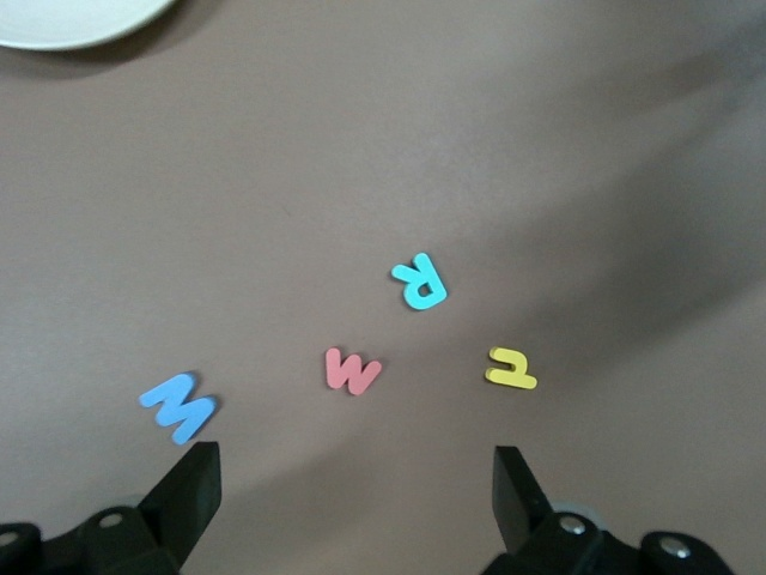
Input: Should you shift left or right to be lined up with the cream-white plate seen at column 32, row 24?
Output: left
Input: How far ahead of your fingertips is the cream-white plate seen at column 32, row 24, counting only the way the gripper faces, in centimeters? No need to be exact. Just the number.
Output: 12
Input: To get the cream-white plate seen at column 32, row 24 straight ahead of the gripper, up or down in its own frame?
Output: up
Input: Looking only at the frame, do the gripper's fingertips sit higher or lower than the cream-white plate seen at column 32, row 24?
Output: lower
